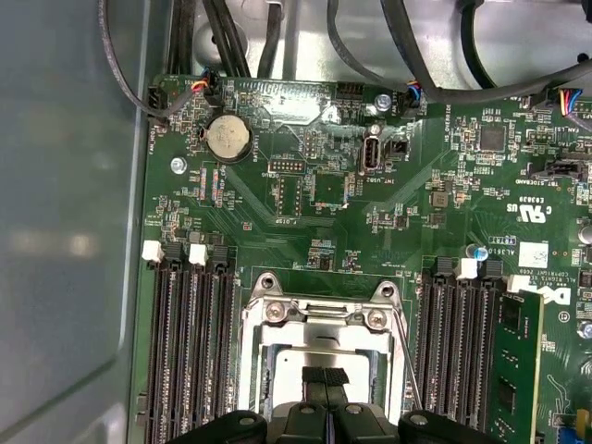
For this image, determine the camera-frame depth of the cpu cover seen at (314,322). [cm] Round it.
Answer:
The camera is 17 centimetres from the cpu cover seen at (314,322).
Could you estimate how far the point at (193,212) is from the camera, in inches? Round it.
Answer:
The camera is 7 inches from the point at (193,212).
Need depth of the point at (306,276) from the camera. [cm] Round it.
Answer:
That's 17 centimetres.
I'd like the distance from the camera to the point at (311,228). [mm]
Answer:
Roughly 172 millimetres.
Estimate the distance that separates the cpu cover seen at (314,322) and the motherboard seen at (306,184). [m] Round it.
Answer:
Close to 0.06 metres.
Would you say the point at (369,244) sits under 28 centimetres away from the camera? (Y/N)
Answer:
Y.
